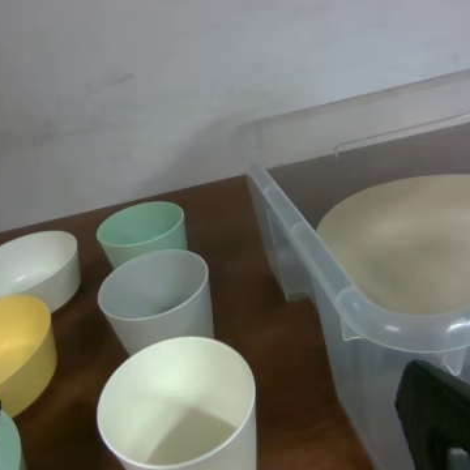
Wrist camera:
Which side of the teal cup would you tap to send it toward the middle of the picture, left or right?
left
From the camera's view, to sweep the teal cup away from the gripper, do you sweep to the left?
yes
